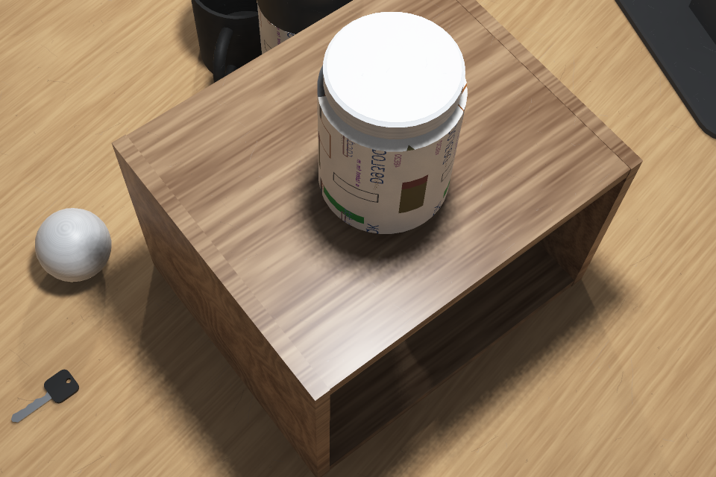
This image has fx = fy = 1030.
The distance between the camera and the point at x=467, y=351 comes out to 779 mm.
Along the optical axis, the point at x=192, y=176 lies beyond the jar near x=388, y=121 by 121 mm.
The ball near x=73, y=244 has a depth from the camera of 763 mm.
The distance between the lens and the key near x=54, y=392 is 763 mm.
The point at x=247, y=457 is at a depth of 748 mm.
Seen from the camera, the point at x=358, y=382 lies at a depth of 765 mm.
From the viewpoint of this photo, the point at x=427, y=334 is 784 mm away.
